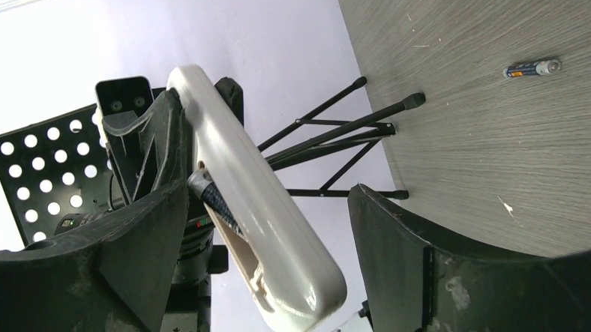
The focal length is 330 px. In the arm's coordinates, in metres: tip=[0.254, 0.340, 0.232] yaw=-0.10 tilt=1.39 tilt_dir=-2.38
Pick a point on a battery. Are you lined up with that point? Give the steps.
Battery: pixel (543, 67)
Going straight down, the gripper lands at: (268, 189)
Gap right in the image ≈ -0.011 m (as if seen from straight overhead; perspective puts the point's pixel right of the landing spot)
Gap up in the image ≈ -0.088 m (as if seen from straight overhead; perspective puts the point's pixel above the landing spot)
Image right, in the arm's axes = (cos(yaw), sin(yaw)) = (cos(-0.10), sin(-0.10)) = (0.995, -0.100)
Image up, in the arm's axes = (-sin(yaw), cos(yaw)) = (0.100, 0.995)
Move = gap right * image right + gap up * image up = -0.011 * (0.995, -0.100) + (-0.088) * (0.100, 0.995) = (-0.020, -0.086) m
New position = tip + move = (0.254, 0.340) + (-0.020, -0.086) = (0.234, 0.254) m
Length of the move = sqrt((-0.020)^2 + (-0.086)^2) = 0.088 m
Lined up (within 0.02 m)? 0.088 >= 0.02, so no
